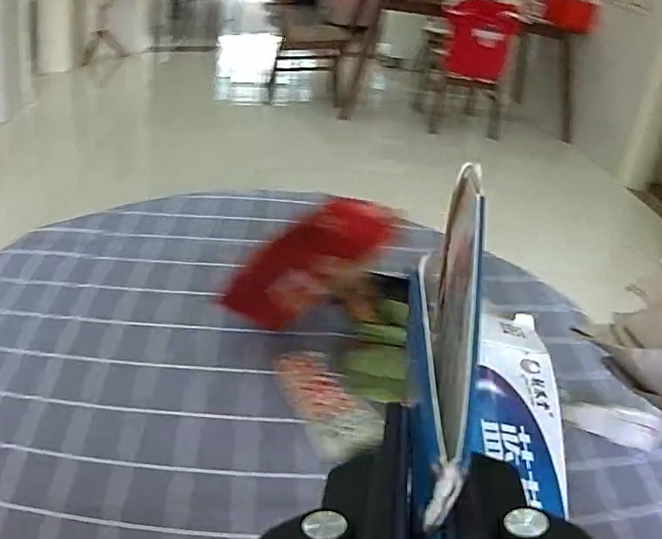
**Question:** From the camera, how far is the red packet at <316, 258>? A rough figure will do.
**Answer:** 32 cm

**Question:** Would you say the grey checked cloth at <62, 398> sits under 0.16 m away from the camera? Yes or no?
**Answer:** no

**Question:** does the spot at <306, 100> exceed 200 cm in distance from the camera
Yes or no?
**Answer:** yes

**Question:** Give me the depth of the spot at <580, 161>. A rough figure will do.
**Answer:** 281 cm

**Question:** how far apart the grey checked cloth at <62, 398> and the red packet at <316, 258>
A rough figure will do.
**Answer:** 18 cm

